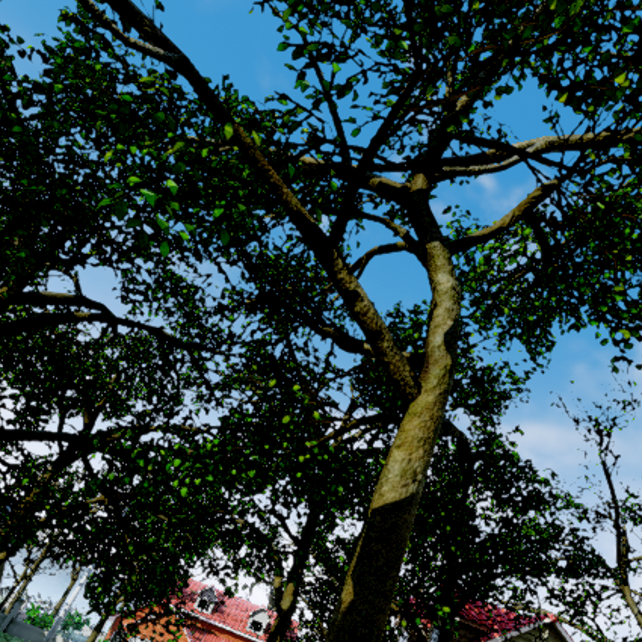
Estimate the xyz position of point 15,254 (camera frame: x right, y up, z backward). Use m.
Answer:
(-5.50, 1.13, -9.33)

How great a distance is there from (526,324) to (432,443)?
7297 millimetres

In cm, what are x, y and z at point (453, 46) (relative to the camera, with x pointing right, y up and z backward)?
(154, 307, -576)

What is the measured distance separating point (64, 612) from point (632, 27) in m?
30.3

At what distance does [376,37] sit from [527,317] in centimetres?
694

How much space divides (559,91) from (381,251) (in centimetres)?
851

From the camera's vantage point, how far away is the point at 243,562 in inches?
385

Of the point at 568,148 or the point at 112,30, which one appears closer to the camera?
the point at 112,30

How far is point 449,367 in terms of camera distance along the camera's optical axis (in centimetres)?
731

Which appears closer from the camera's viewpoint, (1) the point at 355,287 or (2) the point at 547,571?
(1) the point at 355,287

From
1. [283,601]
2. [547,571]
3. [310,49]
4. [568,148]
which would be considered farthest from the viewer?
[283,601]

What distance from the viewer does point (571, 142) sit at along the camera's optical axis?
35.9 ft

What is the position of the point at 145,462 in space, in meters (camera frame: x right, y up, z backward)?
(-3.42, -2.85, -9.50)

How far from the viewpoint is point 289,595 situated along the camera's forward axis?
18.8 meters

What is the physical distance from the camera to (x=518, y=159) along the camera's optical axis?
10912mm

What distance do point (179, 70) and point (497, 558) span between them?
534 inches

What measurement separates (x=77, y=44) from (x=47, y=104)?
3.91 feet

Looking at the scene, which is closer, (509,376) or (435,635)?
(509,376)

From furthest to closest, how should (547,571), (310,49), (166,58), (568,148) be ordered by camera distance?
(547,571)
(568,148)
(310,49)
(166,58)

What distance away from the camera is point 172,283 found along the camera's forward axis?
11664 mm

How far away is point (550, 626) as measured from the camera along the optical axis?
18.3m

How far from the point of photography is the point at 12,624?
117 ft

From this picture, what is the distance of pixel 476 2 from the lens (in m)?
6.15
